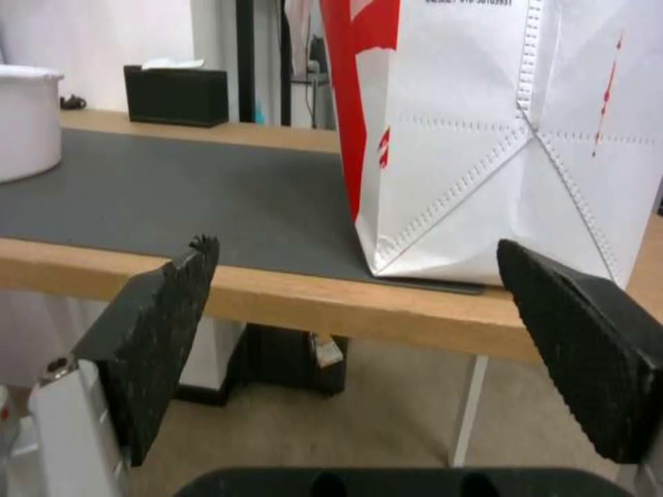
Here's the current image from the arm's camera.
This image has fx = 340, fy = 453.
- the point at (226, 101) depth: 88 cm
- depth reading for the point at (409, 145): 26 cm
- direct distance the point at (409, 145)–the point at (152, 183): 37 cm
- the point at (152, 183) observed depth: 46 cm
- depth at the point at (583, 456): 113 cm
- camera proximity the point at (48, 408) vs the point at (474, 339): The point at (48, 408)
